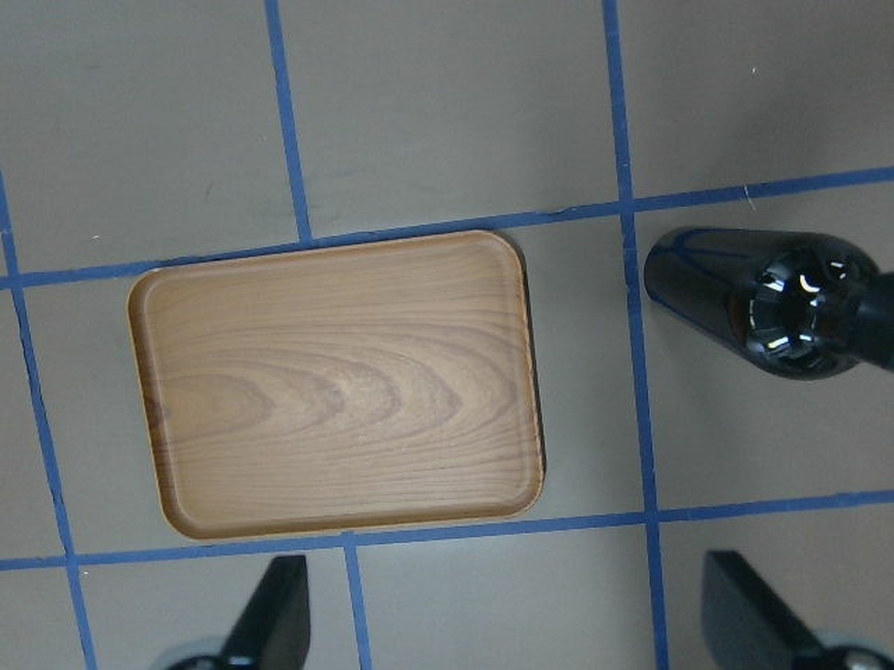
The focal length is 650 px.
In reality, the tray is 31 cm wide.
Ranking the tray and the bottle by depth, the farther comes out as the tray.
